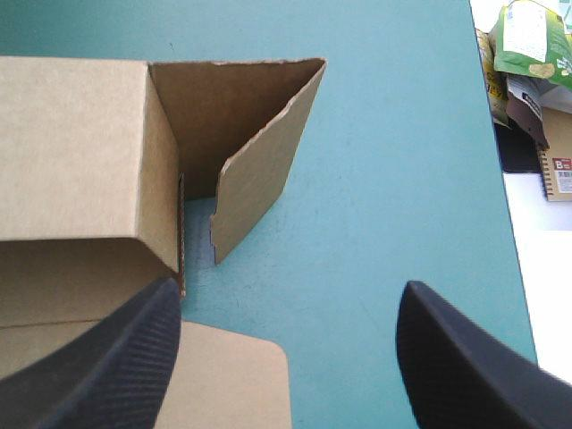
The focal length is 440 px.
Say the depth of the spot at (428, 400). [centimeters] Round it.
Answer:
about 10cm
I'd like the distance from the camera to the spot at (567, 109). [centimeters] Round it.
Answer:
about 75cm
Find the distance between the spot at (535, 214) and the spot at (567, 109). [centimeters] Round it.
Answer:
about 20cm
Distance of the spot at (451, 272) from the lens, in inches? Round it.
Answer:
about 17in
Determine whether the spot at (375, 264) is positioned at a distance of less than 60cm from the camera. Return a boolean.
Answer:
true
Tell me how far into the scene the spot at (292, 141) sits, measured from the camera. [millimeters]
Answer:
about 328mm
